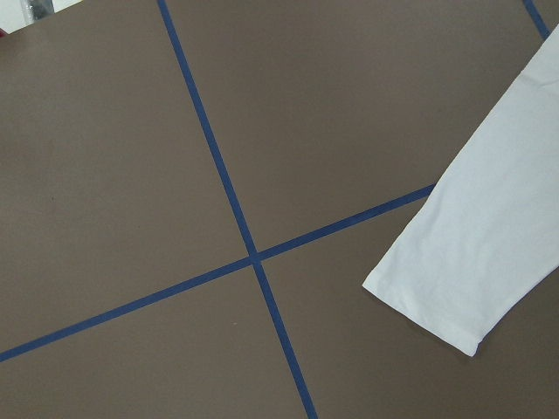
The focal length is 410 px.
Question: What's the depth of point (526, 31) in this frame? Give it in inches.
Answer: 18.1 in

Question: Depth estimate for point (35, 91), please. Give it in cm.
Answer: 52.3 cm

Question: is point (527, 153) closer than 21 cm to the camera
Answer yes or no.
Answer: no

